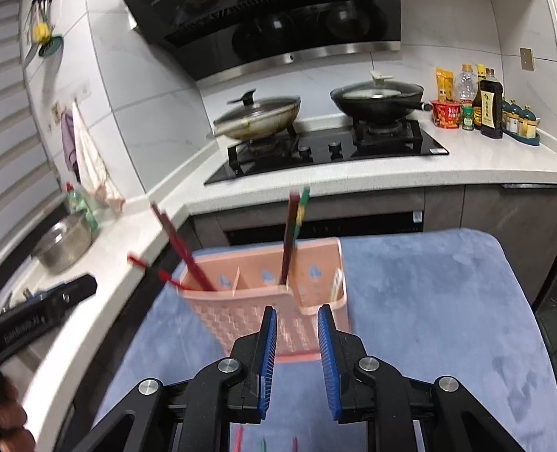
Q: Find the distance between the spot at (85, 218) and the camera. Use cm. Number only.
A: 71.9
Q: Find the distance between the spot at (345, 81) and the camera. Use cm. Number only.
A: 98.9
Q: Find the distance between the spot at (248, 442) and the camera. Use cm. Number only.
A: 23.7
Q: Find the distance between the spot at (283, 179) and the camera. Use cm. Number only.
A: 70.1
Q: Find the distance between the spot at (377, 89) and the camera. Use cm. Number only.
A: 76.6
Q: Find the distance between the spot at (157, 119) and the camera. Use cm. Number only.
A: 84.7
